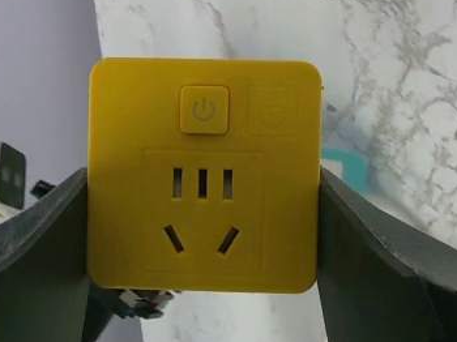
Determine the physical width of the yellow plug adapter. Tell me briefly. Looks like 5.8 centimeters.
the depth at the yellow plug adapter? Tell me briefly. That's 12.7 centimeters.
